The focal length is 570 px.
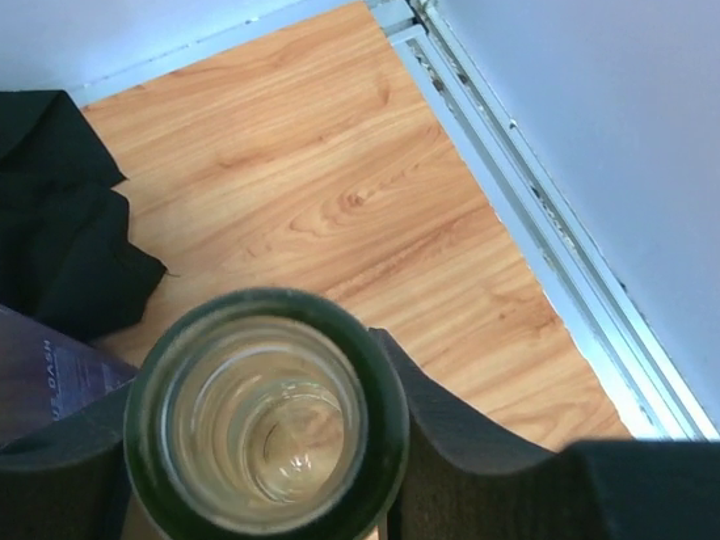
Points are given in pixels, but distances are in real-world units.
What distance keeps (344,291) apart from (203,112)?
167 mm

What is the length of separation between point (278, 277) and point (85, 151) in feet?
0.529

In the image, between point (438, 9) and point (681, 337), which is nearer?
point (681, 337)

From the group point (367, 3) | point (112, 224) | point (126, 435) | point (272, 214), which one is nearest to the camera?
point (126, 435)

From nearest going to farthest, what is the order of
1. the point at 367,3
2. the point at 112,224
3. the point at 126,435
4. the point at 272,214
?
the point at 126,435
the point at 112,224
the point at 272,214
the point at 367,3

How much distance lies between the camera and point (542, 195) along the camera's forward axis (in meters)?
0.439

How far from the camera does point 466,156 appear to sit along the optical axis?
420mm

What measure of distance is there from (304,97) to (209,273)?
14.8 centimetres

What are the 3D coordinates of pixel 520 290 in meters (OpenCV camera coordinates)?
(0.104, 0.013, 0.380)

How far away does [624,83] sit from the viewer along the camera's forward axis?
1.132 feet

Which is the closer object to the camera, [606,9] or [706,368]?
[606,9]

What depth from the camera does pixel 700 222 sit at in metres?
0.342

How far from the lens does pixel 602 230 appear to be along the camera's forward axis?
42.7 centimetres

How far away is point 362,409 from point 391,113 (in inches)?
13.99

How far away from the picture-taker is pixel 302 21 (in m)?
0.431

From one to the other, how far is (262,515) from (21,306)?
0.290 meters

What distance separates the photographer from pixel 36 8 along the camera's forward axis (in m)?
0.335

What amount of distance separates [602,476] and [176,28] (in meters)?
0.442

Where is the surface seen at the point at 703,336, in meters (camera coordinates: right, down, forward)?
(0.223, 0.043, 0.383)

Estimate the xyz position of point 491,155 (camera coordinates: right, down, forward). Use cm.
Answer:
(9.7, -8.5, 42.7)

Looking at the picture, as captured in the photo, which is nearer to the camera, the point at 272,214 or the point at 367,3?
the point at 272,214

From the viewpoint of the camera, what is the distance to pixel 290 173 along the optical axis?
1.281 ft

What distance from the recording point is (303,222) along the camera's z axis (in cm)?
38.1
